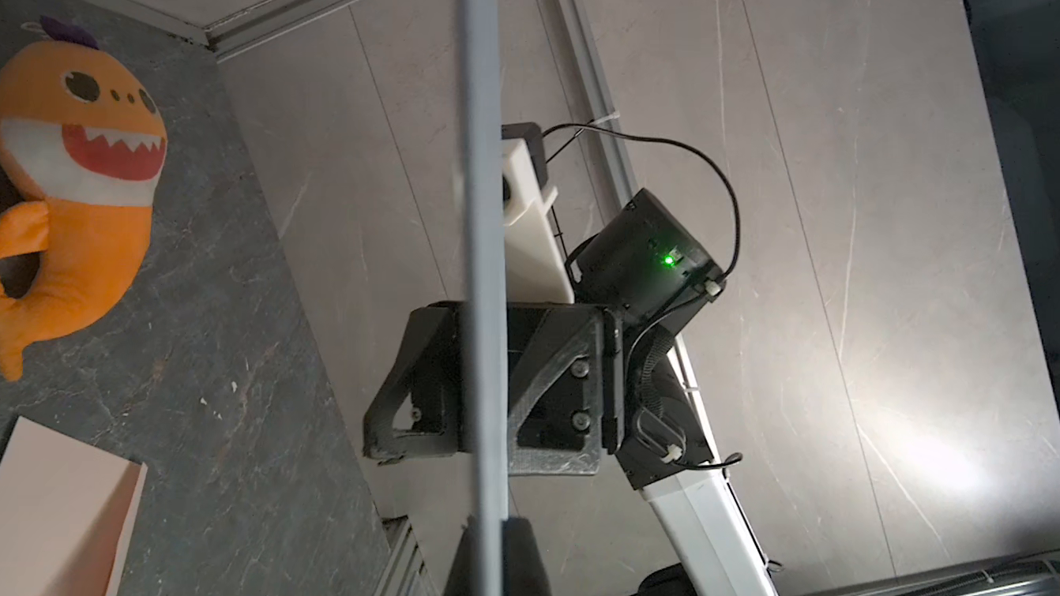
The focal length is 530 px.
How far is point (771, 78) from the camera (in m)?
0.707
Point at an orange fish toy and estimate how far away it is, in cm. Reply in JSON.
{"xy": [74, 118], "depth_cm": 37.3}
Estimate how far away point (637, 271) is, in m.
0.295
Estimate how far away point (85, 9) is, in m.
0.524
